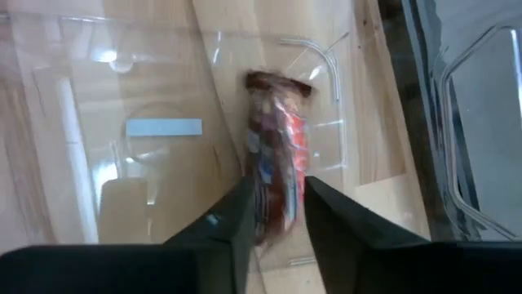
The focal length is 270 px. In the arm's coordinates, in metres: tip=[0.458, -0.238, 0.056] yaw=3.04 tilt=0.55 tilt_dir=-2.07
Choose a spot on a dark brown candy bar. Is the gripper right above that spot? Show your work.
Dark brown candy bar: at (276, 163)
Spot straight below the gripper: (267, 189)
Gap right in the image ≈ 0.003 m
Gap up in the image ≈ 0.012 m
Image right, in the arm's axes = (cos(yaw), sin(yaw)) = (cos(3.04), sin(3.04)) = (-0.995, 0.101)
Image up, in the arm's axes = (-sin(yaw), cos(yaw)) = (-0.101, -0.995)
Move = gap right * image right + gap up * image up = 0.003 * (-0.995, 0.101) + 0.012 * (-0.101, -0.995) = (-0.004, -0.012) m
Goal = tip + move = (0.458, -0.238) + (-0.004, -0.012) = (0.454, -0.250) m
Distance to move = sqrt((-0.004)^2 + (-0.012)^2) = 0.013 m
Lined up (within 0.02 m)? 0.013 < 0.02, so yes
